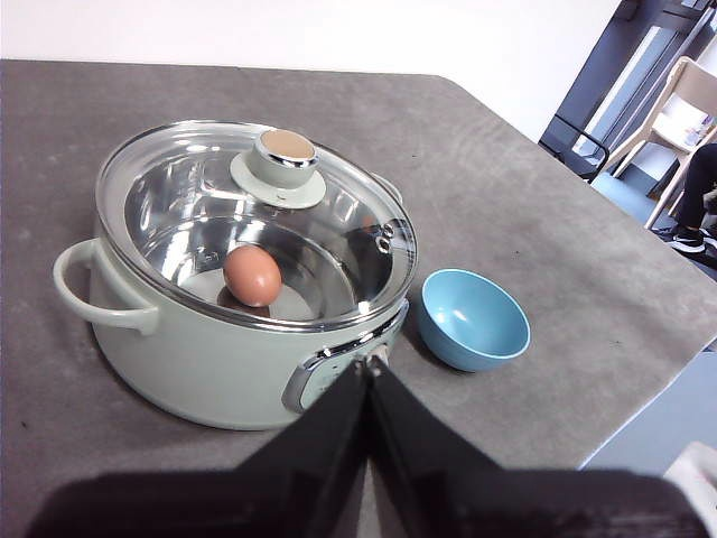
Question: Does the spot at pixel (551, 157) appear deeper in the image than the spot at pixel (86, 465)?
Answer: yep

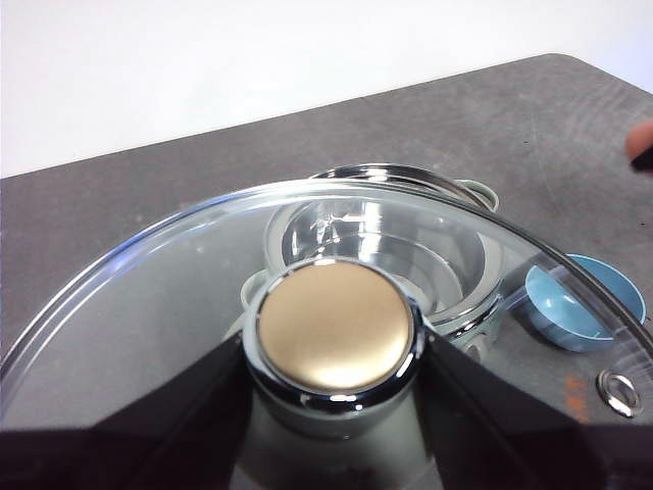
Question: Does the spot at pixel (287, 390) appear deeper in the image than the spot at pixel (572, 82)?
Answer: nope

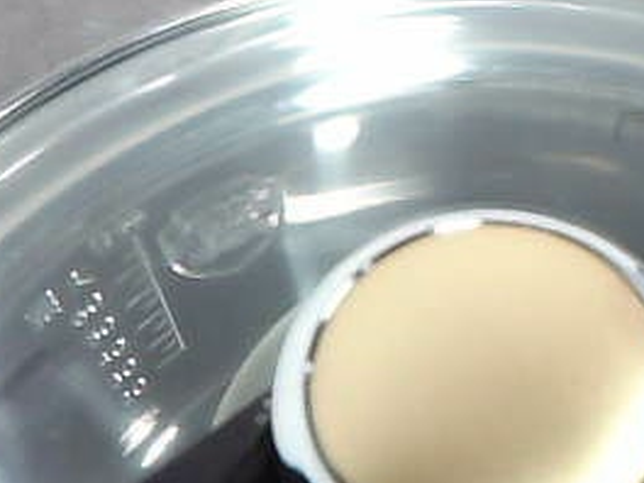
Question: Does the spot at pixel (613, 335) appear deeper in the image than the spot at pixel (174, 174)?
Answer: nope

